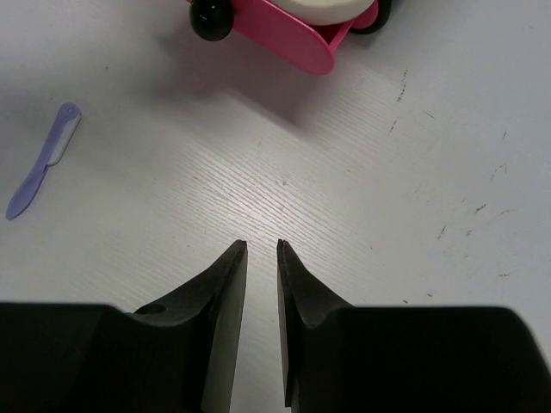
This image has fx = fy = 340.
Query: How far do you reckon the spot at pixel [270, 380] is from the spot at pixel [29, 220]?
(A) 13 centimetres (B) 23 centimetres
Result: B
Query: Compute the depth of the spot at pixel [96, 243] in camera coordinates.
(A) 27 centimetres (B) 12 centimetres
Result: A
Query: In terms of depth, which comes first from the camera: the spot at pixel [287, 153] or the spot at pixel [270, 380]?
(A) the spot at pixel [287, 153] (B) the spot at pixel [270, 380]
Result: B
Query: Based on this photo, what's the distance between the spot at pixel [356, 150] and the spot at pixel [96, 243]?
(A) 37 centimetres (B) 14 centimetres (C) 23 centimetres (D) 60 centimetres
Result: C
Query: How far does the camera sit from the spot at pixel [338, 208]?
(A) 63 centimetres (B) 29 centimetres (C) 13 centimetres
Result: B
Query: Range to the spot at pixel [356, 150]?
(A) 30 centimetres (B) 53 centimetres
Result: A
Query: Between the spot at pixel [338, 208] and the spot at pixel [241, 212], what's the distance?
(A) 4 centimetres (B) 16 centimetres (C) 8 centimetres
Result: C
